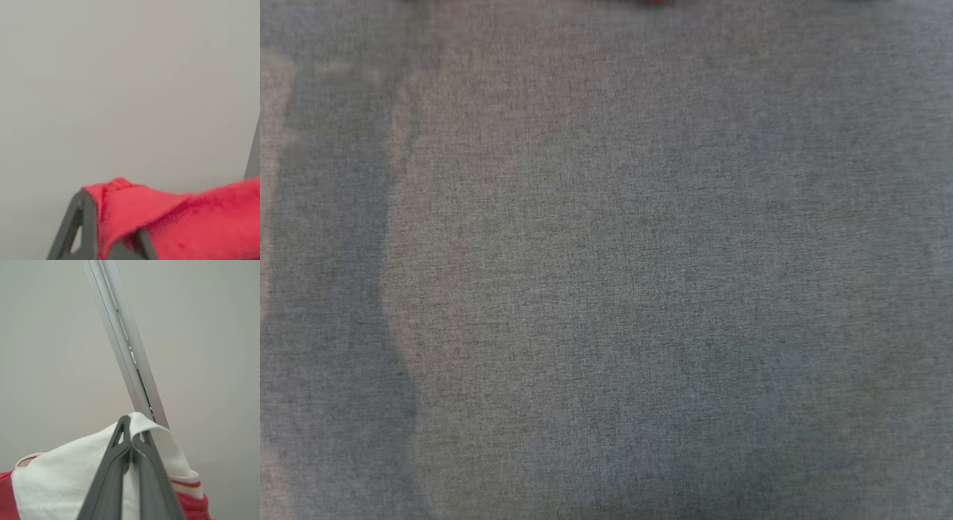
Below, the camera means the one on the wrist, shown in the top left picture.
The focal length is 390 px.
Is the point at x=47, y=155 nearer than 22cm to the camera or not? no
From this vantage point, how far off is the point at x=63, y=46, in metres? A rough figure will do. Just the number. 0.33
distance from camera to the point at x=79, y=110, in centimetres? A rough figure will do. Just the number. 35
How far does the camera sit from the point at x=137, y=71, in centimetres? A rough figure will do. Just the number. 36
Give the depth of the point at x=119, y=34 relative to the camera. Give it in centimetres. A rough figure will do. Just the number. 34
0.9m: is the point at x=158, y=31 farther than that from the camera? no
